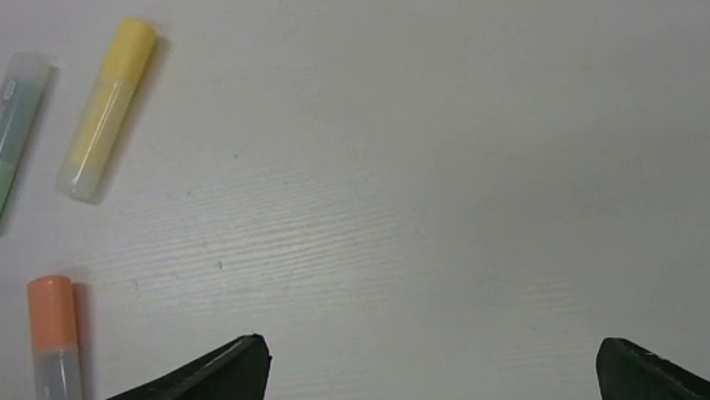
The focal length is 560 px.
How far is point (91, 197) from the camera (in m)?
0.342
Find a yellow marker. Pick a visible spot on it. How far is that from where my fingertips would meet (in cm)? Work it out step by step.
Where the fingertips would meet: pixel (429, 349), depth ≈ 14.9 cm
Yellow marker: pixel (123, 67), depth ≈ 34.0 cm
Forward = object depth − fingertip depth = 34.0 − 14.9 = 19.1 cm
Right of the fingertips ≈ -18.8 cm
Down from the fingertips ≈ -14.5 cm
Distance = √(forward² + right² + down²) = √(19.1² + (-18.8)² + (-14.5)²) = 30.5 cm
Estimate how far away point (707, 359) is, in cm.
29.1
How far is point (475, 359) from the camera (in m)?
0.302
